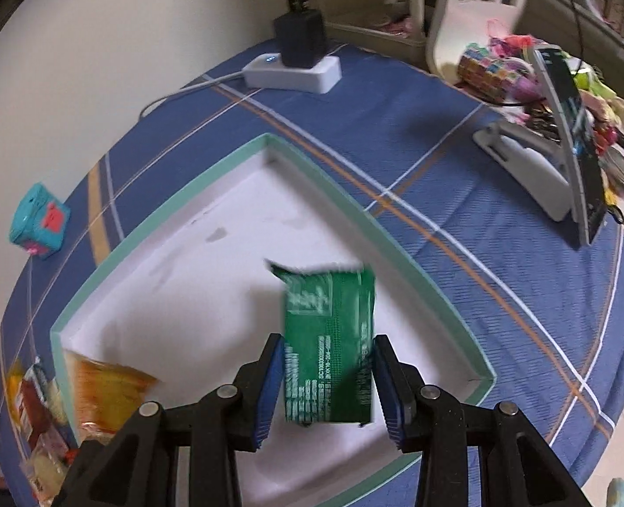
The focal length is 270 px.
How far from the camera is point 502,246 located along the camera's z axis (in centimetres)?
15.9

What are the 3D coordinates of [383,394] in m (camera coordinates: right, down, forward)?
(0.026, 0.051, 0.086)

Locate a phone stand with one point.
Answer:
(557,167)

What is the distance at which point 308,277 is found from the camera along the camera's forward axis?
111mm

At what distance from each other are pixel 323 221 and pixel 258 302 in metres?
0.071

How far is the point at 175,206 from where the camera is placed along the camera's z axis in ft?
0.655

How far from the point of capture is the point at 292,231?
19.0 cm

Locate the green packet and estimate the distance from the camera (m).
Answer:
(329, 347), 0.104 m

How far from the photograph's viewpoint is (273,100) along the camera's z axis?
0.888ft

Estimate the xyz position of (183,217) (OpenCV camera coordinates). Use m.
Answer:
(-0.108, -0.031, 0.207)

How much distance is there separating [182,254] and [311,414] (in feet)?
0.522

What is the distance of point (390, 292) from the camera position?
159 millimetres

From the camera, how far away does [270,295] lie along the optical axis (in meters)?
0.173

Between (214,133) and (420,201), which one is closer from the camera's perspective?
(420,201)

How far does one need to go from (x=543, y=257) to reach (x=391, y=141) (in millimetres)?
159

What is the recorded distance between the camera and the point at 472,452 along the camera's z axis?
0.353ft

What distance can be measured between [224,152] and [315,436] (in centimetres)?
25.1

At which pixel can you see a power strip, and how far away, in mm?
(294, 73), 252 mm

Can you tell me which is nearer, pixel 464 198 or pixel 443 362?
pixel 443 362

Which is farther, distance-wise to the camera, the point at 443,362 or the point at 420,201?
the point at 420,201
